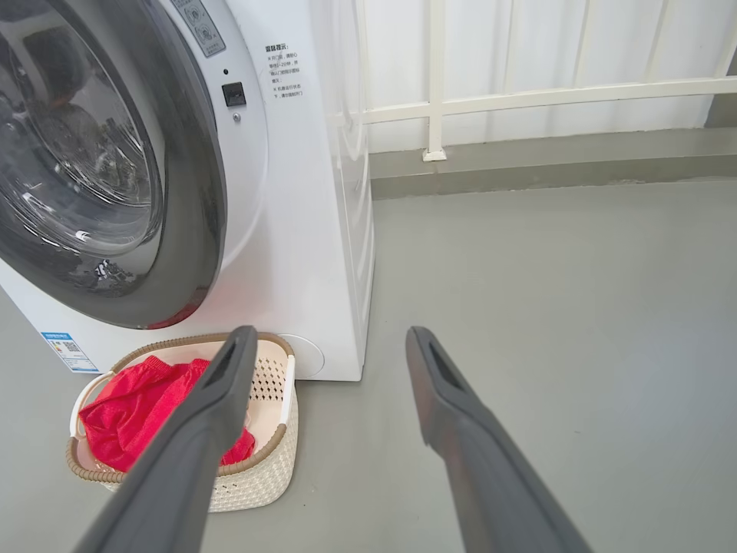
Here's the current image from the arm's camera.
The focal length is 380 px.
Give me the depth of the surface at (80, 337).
63.7cm.

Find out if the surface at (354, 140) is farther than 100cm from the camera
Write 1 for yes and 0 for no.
0

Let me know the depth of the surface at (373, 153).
148.1cm.

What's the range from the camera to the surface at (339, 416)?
62.1cm.

